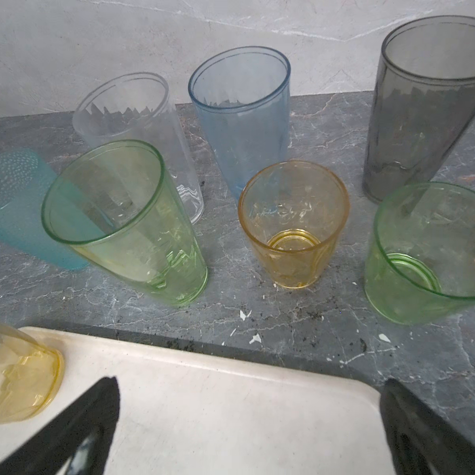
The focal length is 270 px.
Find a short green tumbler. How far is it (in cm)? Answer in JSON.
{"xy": [113, 183], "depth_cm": 20.7}
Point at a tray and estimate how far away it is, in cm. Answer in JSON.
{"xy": [216, 414], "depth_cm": 21.7}
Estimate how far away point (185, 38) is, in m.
0.40
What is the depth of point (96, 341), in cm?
25.7
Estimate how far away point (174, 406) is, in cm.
22.5
